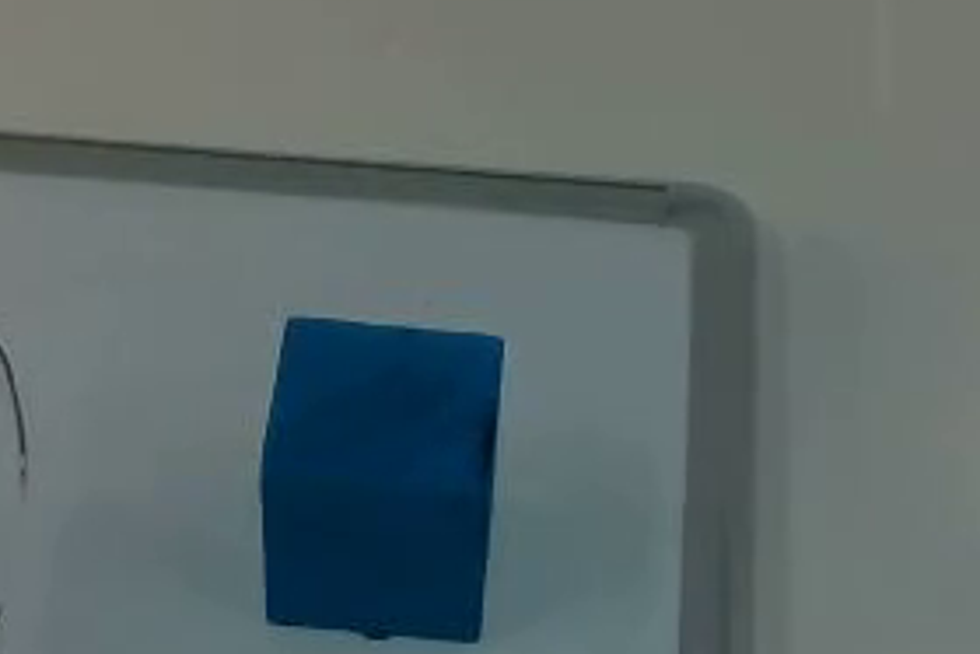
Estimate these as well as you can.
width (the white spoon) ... Not visible
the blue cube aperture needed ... 2 inches
